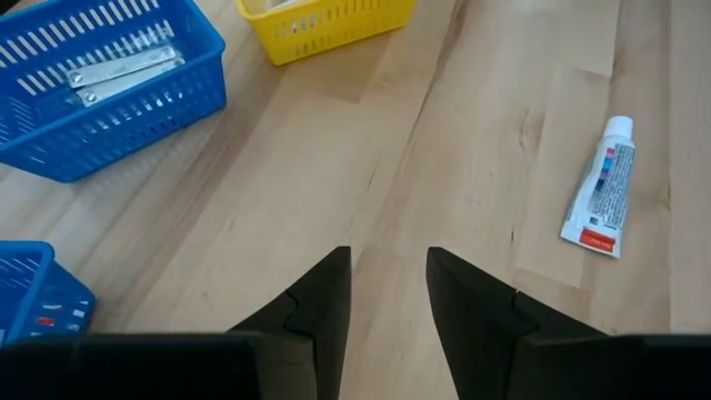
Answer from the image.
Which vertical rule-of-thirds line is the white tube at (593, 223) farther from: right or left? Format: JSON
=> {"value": "left"}
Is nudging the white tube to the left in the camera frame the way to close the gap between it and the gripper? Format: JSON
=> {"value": "yes"}
